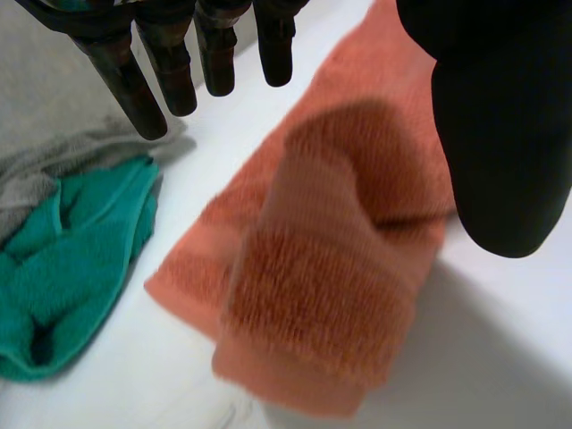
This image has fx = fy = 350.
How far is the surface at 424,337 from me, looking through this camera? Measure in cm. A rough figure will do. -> Approx. 16 cm.
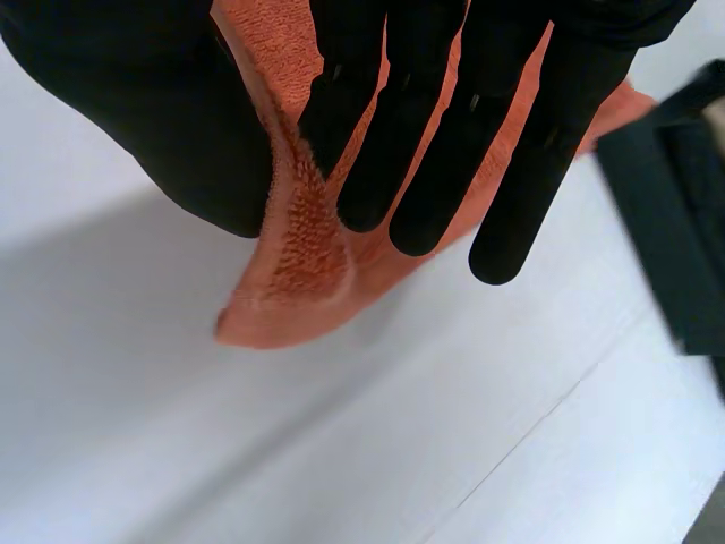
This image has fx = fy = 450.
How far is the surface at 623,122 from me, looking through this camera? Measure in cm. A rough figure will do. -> Approx. 30 cm.
